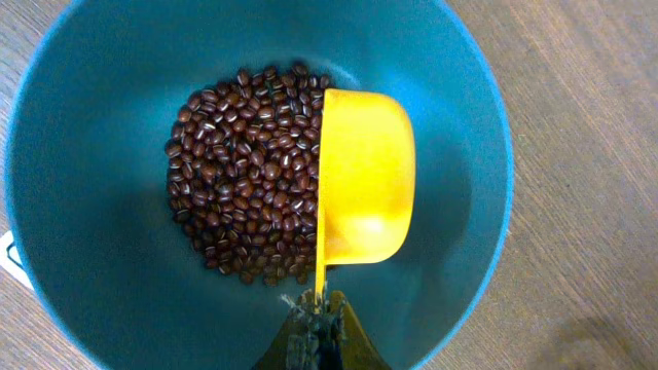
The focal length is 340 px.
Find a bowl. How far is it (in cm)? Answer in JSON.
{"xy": [147, 309], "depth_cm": 13.3}
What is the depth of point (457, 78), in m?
0.128
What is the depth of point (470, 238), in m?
0.135
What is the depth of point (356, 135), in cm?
10.5
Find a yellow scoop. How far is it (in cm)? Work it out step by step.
Position in the image: (366, 142)
Edges: (363, 262), (370, 93)
Size in pixels = sqrt((370 - 363)^2 + (262 - 93)^2) = 169 px
Physical size: about 5.7 cm
Distance from the camera = focal length * physical size / size in pixels = 340 * 5.7 / 169 = 11.5 cm
